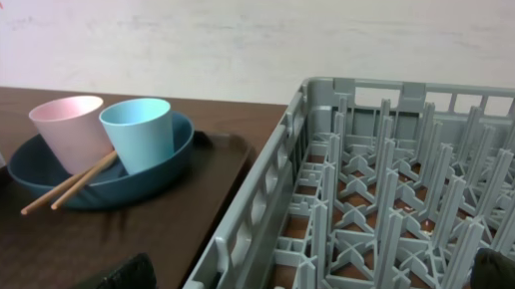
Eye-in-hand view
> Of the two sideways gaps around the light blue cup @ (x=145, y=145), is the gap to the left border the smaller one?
yes
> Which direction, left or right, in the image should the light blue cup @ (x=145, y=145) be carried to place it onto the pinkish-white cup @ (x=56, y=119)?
left
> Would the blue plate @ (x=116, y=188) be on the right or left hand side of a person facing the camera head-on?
right
